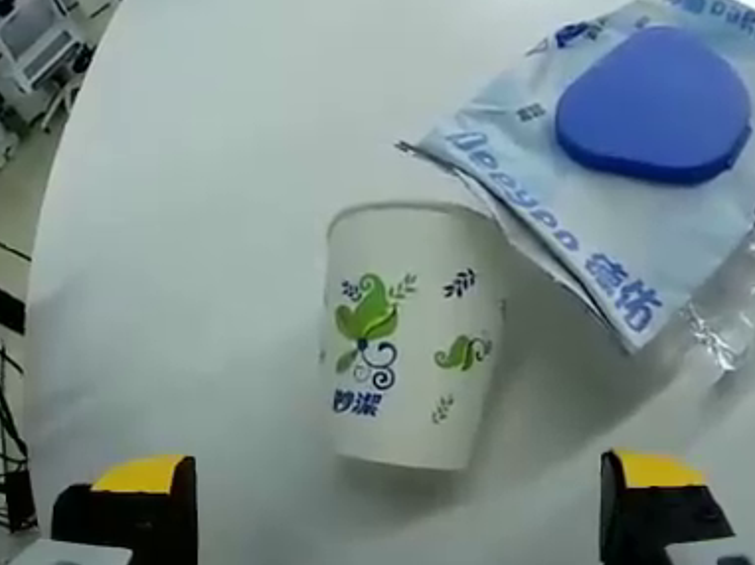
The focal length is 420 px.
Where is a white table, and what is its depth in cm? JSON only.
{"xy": [208, 103], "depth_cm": 29.3}
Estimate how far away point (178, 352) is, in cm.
19.4
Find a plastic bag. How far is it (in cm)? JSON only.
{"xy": [603, 226], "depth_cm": 12.0}
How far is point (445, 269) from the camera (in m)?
0.122
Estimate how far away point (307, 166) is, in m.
0.237
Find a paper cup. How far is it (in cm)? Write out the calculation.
Position in the image: (412, 332)
Edge pixels: (406, 467), (419, 203)
Size in the image = √((419 − 406)² + (467 − 203)²) = 264 px
Real size ≈ 8.0 cm
Depth = focal length × real size / size in the image = 420 × 8.0 / 264 = 12.7 cm
